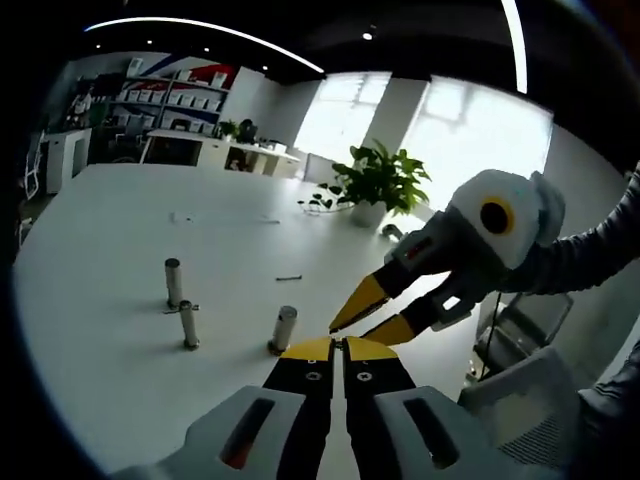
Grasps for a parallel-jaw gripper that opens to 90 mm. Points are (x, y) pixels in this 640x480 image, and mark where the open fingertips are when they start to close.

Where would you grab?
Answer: [[177, 309], [204, 340]]

